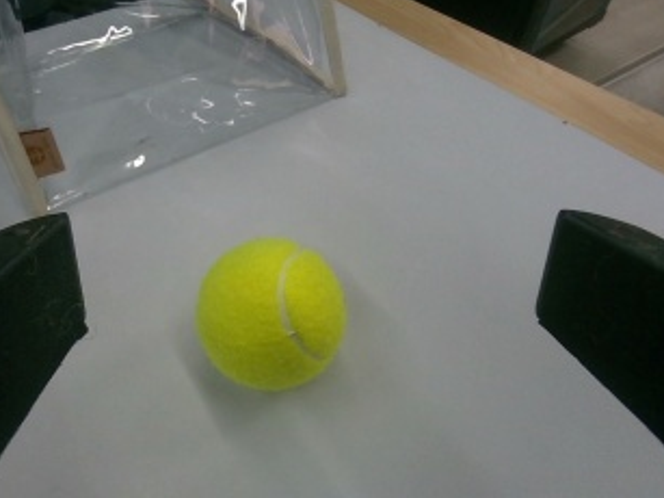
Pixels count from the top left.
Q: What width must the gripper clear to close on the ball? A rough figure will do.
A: 0.06 m
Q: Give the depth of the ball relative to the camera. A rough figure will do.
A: 0.18 m
